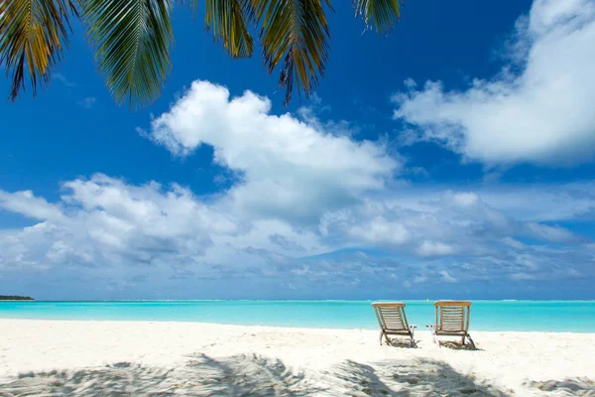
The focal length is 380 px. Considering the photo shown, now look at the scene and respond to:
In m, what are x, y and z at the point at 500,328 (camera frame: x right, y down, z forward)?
(7.02, 4.48, 13.09)

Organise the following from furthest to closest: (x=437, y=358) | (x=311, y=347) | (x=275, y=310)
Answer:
1. (x=275, y=310)
2. (x=311, y=347)
3. (x=437, y=358)

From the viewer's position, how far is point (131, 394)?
11.7 ft

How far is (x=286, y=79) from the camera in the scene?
3.88 meters

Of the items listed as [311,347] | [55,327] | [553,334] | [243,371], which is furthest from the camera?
[55,327]

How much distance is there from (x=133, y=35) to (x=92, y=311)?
30.7 meters

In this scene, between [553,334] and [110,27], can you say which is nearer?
[110,27]

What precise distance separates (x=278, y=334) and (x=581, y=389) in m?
5.57

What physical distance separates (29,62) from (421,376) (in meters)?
4.97

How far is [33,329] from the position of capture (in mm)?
10234

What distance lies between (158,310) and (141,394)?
3188cm

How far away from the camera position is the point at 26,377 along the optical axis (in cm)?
406

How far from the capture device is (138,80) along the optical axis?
3.68m

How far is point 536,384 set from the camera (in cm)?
395

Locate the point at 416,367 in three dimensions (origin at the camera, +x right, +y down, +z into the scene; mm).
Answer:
(1448, 2066, 4621)

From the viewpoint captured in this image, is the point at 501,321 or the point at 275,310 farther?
the point at 275,310

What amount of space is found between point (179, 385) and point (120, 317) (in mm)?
19570

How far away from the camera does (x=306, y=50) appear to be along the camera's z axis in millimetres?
3756

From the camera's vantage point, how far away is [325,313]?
2414cm

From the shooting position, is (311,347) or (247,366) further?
(311,347)

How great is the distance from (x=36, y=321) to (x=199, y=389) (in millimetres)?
13389

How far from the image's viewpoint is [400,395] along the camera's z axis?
3648mm

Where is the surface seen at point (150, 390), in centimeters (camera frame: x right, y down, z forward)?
(-144, 187, 369)
